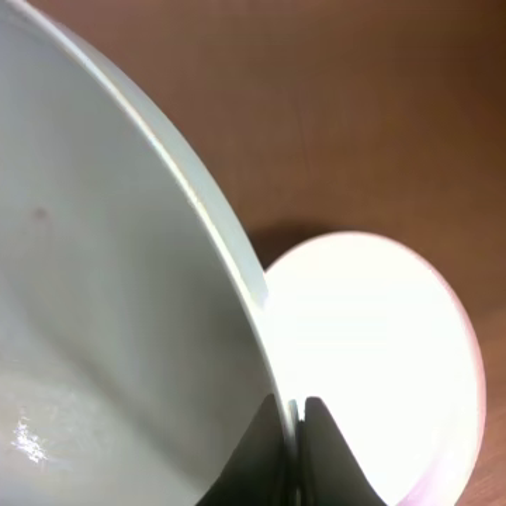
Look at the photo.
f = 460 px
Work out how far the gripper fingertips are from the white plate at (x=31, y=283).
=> 3.0 in
